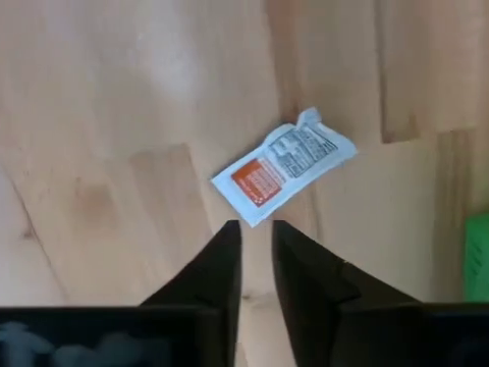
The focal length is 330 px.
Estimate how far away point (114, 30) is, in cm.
13.4
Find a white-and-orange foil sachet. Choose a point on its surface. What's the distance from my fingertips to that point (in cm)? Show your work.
Where the fingertips would meet: pixel (264, 240), depth ≈ 10.9 cm
White-and-orange foil sachet: pixel (283, 166), depth ≈ 15.6 cm
Ahead = object depth - fingertip depth = 15.6 - 10.9 = 4.7 cm
Right of the fingertips ≈ 1.3 cm
Down from the fingertips ≈ -2.6 cm
Distance = √(ahead² + right² + down²) = √(4.7² + 1.3² + (-2.6)²) = 5.5 cm
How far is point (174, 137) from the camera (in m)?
0.15
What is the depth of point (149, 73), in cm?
14.0
